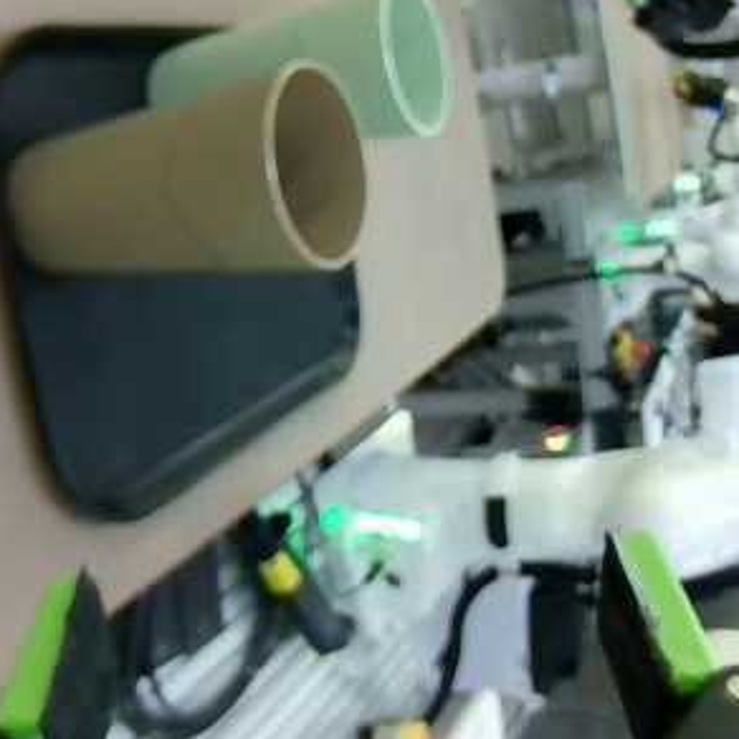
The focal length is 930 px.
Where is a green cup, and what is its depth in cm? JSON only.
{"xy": [375, 36], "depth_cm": 44.7}
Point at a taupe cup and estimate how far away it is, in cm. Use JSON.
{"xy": [241, 175], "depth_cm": 35.0}
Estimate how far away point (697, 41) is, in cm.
83.4
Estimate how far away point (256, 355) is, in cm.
60.3
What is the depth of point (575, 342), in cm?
241.7
